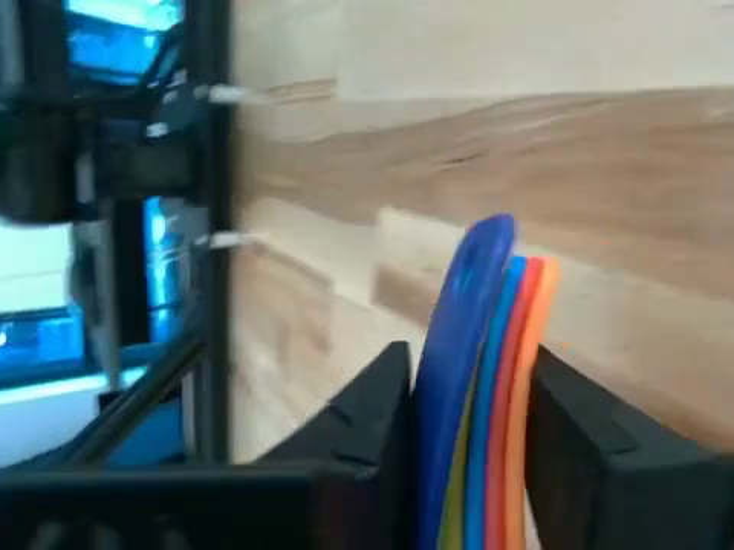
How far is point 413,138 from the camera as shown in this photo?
0.19 m

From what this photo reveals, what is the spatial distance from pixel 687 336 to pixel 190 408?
18.67 inches

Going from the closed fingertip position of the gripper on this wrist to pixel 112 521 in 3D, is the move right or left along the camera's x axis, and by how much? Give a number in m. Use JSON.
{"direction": "left", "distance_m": 0.039}

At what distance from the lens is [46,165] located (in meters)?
0.33

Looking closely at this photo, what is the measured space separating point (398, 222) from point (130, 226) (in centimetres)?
61.1

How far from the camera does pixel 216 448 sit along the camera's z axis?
17.99 inches

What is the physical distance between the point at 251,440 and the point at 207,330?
99 millimetres

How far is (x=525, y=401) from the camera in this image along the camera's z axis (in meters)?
0.08

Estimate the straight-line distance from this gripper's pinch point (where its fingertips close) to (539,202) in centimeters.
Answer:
6.0

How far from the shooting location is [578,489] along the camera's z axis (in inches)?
2.51

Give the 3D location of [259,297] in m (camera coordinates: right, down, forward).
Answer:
(-0.074, 0.016, 0.353)

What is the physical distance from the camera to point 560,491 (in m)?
0.07

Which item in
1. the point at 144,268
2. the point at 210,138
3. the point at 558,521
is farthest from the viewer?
the point at 144,268

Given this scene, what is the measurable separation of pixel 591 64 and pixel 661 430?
9.9 centimetres

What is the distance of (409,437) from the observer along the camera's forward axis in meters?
0.09

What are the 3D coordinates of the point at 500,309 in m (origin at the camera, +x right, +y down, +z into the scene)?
(0.024, 0.006, 0.087)

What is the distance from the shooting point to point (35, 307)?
2618 mm

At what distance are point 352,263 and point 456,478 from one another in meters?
0.16

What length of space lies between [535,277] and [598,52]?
7.2 cm

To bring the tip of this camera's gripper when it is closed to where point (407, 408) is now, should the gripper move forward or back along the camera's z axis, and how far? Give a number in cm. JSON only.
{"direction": "back", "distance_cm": 1.9}

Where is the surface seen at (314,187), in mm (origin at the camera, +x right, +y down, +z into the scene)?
(-27, -47, 267)

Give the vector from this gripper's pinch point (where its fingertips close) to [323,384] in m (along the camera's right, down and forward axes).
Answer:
(-0.044, 0.041, 0.167)

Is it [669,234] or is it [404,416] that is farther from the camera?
[669,234]

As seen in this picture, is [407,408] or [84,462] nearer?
[407,408]

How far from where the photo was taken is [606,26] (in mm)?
119

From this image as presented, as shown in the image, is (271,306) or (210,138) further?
(210,138)

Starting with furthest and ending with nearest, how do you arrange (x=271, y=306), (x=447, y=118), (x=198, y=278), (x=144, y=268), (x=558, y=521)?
(x=144, y=268) → (x=198, y=278) → (x=271, y=306) → (x=447, y=118) → (x=558, y=521)
